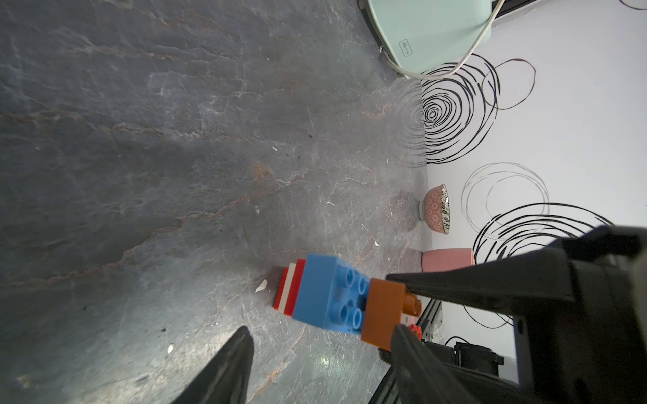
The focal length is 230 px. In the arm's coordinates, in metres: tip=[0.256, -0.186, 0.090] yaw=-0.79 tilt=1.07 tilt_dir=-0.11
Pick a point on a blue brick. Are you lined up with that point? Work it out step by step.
Blue brick: pixel (330, 297)
Going straight down, the gripper lands at: (213, 299)
Error right in the image ≈ 0.013 m
Error up in the image ≈ 0.009 m
Image right, in the arm's axes = (cos(yaw), sin(yaw)) = (cos(-0.79), sin(-0.79)) = (0.704, -0.710)
Image up, in the arm's axes = (-sin(yaw), cos(yaw)) = (0.710, 0.704)
Move = error right * image right + error up * image up = 0.013 * (0.704, -0.710) + 0.009 * (0.710, 0.704) = (0.016, -0.003) m
Goal = tip + move = (0.256, -0.186) + (0.016, -0.003) = (0.272, -0.189) m
Length of the move = sqrt(0.016^2 + (-0.003)^2) = 0.016 m
Lined up (within 0.02 m)? 0.016 < 0.02, so yes
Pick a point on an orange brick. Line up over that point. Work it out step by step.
Orange brick: pixel (383, 311)
Going straight down, the gripper lands at: (213, 299)
Error right in the image ≈ 0.040 m
Error up in the image ≈ -0.001 m
Image right, in the arm's axes = (cos(yaw), sin(yaw)) = (cos(-0.79), sin(-0.79)) = (0.704, -0.710)
Image up, in the arm's axes = (-sin(yaw), cos(yaw)) = (0.710, 0.704)
Move = error right * image right + error up * image up = 0.040 * (0.704, -0.710) + (-0.001) * (0.710, 0.704) = (0.027, -0.029) m
Goal = tip + move = (0.256, -0.186) + (0.027, -0.029) = (0.283, -0.215) m
Length of the move = sqrt(0.027^2 + (-0.029)^2) = 0.040 m
Lined up already (within 0.02 m)? 0.040 >= 0.02, so no
